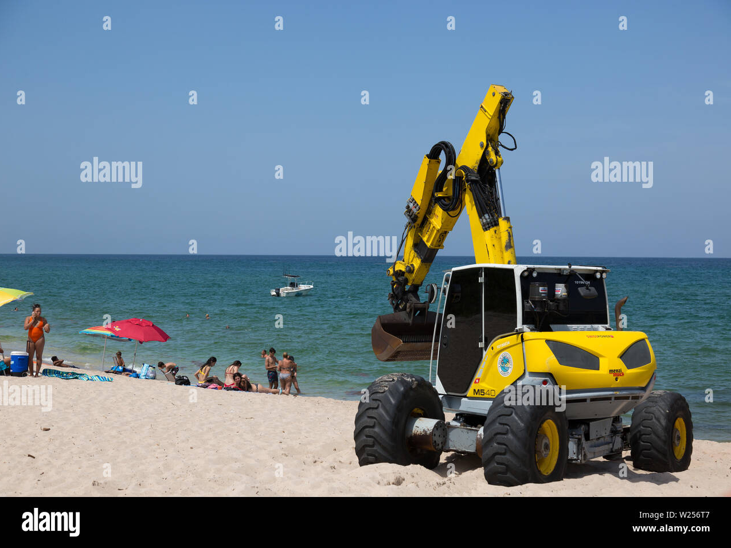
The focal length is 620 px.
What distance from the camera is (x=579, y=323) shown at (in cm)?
792

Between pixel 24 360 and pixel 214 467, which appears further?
pixel 24 360

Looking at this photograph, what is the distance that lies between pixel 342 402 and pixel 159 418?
5378 mm

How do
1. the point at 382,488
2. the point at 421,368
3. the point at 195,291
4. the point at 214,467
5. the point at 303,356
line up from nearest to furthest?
the point at 382,488
the point at 214,467
the point at 421,368
the point at 303,356
the point at 195,291

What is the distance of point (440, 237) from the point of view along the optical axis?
981 centimetres

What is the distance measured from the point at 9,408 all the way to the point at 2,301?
20.5 feet

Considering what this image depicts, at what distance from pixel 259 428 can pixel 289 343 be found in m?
18.3

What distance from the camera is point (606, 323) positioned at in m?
8.22

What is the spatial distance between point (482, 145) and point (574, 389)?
3751mm

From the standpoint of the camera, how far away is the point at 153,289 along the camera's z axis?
71762mm

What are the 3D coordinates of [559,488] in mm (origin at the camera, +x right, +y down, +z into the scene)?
(1984, 2192, 6382)

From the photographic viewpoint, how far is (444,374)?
26.4 ft

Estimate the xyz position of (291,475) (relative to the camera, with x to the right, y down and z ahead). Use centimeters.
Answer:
(-94, 257, 796)

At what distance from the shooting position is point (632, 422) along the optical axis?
28.1ft

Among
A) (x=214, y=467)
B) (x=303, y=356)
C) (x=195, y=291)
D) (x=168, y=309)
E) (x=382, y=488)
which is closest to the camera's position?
(x=382, y=488)

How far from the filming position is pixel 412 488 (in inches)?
259

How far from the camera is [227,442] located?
10.2 m

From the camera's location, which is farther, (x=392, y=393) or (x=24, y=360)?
(x=24, y=360)

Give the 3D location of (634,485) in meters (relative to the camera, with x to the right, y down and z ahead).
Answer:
(2.95, 2.32, 6.83)

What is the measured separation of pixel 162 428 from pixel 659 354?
20290 mm

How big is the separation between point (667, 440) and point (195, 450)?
265 inches

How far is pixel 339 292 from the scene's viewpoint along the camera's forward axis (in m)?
71.2

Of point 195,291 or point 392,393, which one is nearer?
point 392,393
